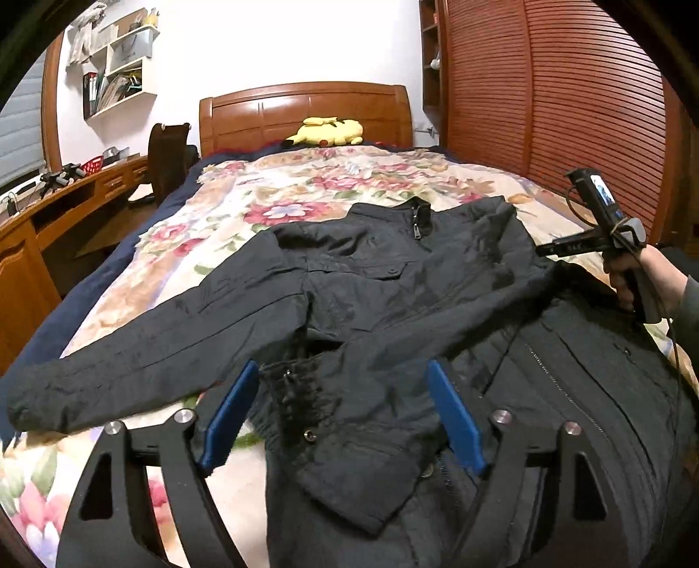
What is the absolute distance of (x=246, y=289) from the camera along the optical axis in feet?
0.955

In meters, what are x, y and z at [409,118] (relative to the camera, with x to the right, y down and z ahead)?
(0.462, -1.252, 1.578)

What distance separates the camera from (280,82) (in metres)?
1.327

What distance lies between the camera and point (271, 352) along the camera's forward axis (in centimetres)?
23.3

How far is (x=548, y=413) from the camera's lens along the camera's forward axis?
6.27 inches

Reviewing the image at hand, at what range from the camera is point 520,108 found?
77.1 centimetres

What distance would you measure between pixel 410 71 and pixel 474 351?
6.874ft

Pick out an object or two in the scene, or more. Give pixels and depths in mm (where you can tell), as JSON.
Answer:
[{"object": "desk", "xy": [67, 192]}, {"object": "floral bedspread", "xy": [306, 184], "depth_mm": 824}, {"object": "wooden headboard", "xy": [306, 109], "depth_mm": 1421}, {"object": "slatted wooden wardrobe", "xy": [568, 109]}, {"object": "large black jacket", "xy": [385, 297], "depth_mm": 290}, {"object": "yellow plush toy", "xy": [328, 131], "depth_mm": 1348}]

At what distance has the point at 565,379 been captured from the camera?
0.613ft

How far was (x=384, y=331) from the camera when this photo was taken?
0.763 ft

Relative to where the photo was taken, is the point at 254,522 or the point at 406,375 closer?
the point at 254,522

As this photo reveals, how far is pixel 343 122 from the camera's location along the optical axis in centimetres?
138.8

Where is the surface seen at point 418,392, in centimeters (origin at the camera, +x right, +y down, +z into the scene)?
(5.6, 7.1, 18.8)

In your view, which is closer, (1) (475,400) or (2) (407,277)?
(1) (475,400)

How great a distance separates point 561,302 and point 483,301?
0.510ft

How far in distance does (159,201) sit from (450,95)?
165.1 centimetres

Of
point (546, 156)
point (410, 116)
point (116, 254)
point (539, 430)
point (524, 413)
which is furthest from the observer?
point (410, 116)

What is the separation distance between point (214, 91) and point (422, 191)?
1.584 metres
